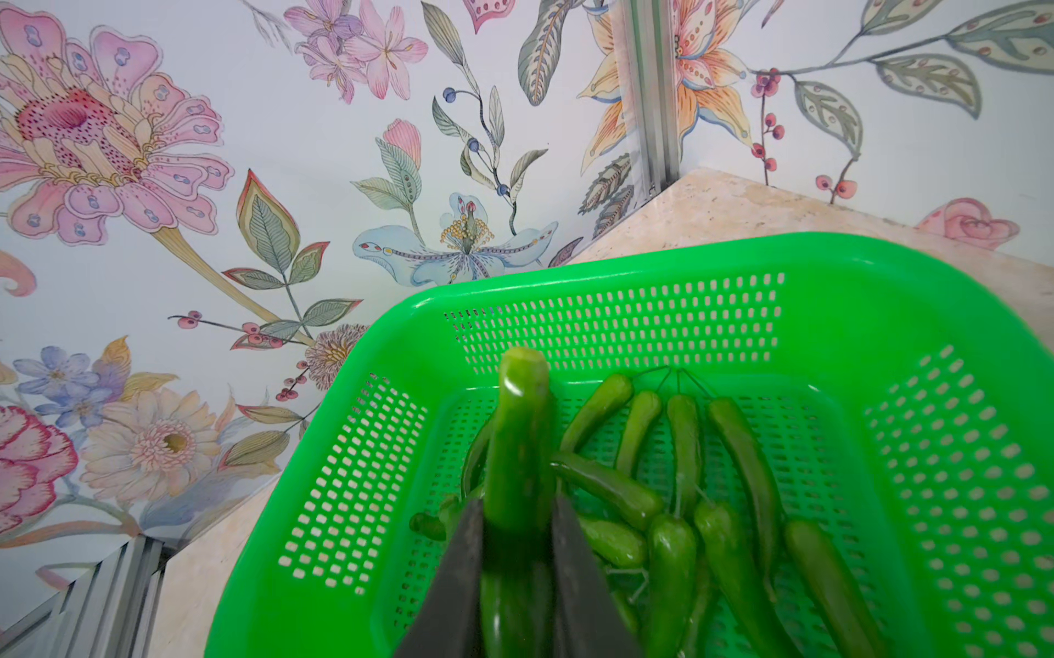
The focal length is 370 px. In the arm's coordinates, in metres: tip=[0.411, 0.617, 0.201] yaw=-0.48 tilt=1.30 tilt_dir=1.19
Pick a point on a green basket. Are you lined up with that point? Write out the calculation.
Green basket: at (627, 267)
Where the gripper would land if lowered straight down: (516, 525)
Gap right in the image ≈ 0.053 m
Gap up in the image ≈ 0.165 m
Image right, in the arm's axes = (cos(yaw), sin(yaw)) = (cos(-0.48), sin(-0.48)) = (0.887, -0.462)
Image up, in the arm's axes = (-sin(yaw), cos(yaw)) = (0.462, 0.887)
Move = gap right × image right + gap up × image up = 0.053 × (0.887, -0.462) + 0.165 × (0.462, 0.887) = (0.123, 0.122) m
New position = tip + move = (0.411, 0.617) + (0.123, 0.122) = (0.534, 0.739) m
Length of the move = √(0.123² + 0.122²) = 0.173 m
Lined up (within 0.02 m)? 0.173 ≥ 0.02, so no
